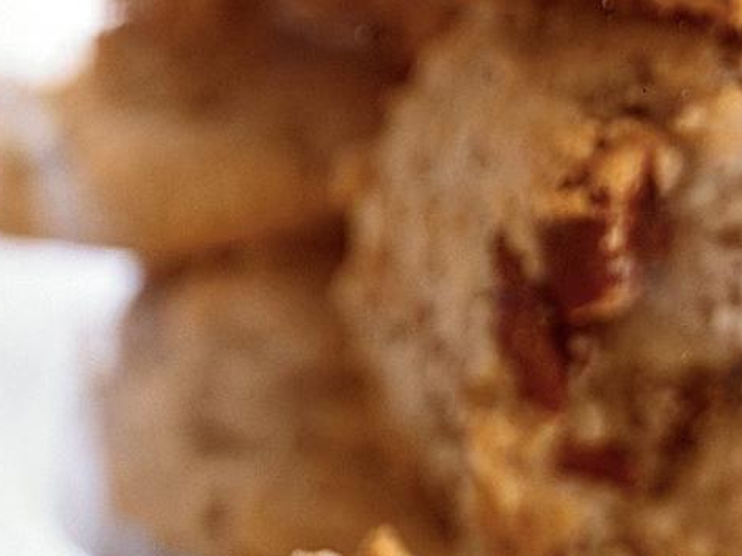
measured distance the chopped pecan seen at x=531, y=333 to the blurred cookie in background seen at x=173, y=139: 6 centimeters
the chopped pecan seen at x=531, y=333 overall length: 2 centimeters
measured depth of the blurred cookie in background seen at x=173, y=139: 37 centimeters
